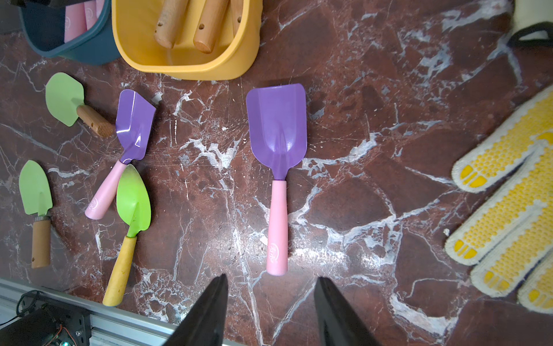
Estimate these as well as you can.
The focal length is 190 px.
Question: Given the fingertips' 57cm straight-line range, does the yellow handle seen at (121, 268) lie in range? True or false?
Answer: True.

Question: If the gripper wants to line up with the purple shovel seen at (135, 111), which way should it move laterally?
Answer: Left.

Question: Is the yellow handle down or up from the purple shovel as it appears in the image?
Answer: Down.

